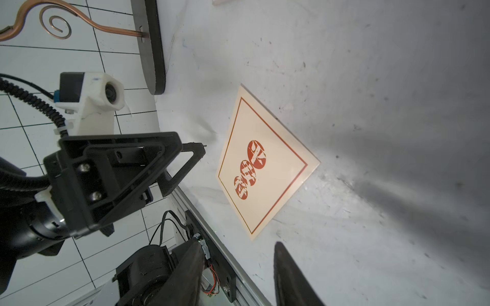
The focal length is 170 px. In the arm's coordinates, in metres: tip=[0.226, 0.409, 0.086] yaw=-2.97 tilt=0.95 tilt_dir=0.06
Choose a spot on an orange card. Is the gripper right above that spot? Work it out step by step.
Orange card: at (268, 163)
Spot straight below the gripper: (311, 203)
Offset right in the picture ≈ -0.046 m
Offset up in the picture ≈ 0.015 m
Picture right, in the arm's axes = (cos(yaw), sin(yaw)) = (cos(-2.97), sin(-2.97)) = (-0.985, -0.171)
Picture up, in the arm's axes = (-sin(yaw), cos(yaw)) = (0.171, -0.985)
Move = offset right × picture right + offset up × picture up = -0.046 × (-0.985, -0.171) + 0.015 × (0.171, -0.985) = (0.048, -0.007) m
Goal = tip + move = (0.226, 0.409) + (0.048, -0.007) = (0.274, 0.402) m
Distance to move = √(0.048² + (-0.007)²) = 0.049 m
Lined up (within 0.02 m)? 0.049 ≥ 0.02, so no
